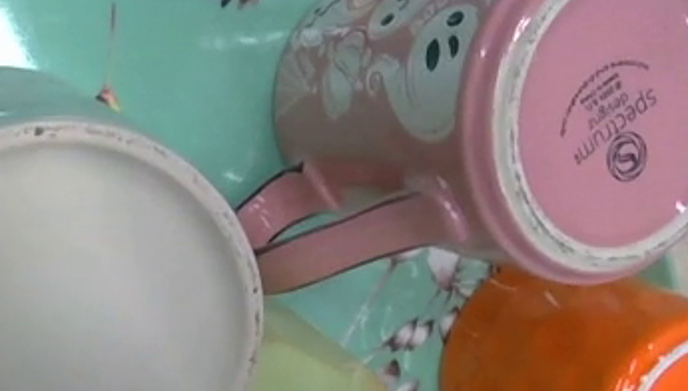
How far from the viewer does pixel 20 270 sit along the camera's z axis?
0.139 metres

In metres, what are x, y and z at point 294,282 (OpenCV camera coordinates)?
(-0.015, 0.025, 0.251)

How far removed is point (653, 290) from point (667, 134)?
103 mm

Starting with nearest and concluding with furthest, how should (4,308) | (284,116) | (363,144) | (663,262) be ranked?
1. (4,308)
2. (363,144)
3. (284,116)
4. (663,262)

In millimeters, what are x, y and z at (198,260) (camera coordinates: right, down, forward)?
(-26, 12, 153)

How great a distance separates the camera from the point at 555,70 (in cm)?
21.2

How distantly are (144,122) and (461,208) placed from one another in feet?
0.389

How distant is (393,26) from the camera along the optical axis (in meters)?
0.244

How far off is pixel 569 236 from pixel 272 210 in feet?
0.349

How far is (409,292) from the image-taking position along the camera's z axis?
340 millimetres

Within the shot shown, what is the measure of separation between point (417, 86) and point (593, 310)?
0.129 meters

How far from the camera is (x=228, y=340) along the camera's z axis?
0.157 meters

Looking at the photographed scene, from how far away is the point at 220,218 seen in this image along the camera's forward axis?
0.154m

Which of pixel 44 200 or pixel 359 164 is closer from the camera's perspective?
pixel 44 200

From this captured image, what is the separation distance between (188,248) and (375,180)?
0.106 meters

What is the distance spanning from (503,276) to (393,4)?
0.460ft

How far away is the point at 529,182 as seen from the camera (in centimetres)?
21.2

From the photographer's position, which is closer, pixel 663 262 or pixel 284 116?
pixel 284 116

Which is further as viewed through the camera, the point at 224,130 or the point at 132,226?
the point at 224,130

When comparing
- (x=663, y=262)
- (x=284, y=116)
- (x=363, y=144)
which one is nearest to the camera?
(x=363, y=144)

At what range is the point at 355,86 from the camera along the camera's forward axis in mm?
252

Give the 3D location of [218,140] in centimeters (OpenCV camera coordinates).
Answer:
(-4.3, -1.8, 29.7)

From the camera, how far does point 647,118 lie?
22.8 centimetres
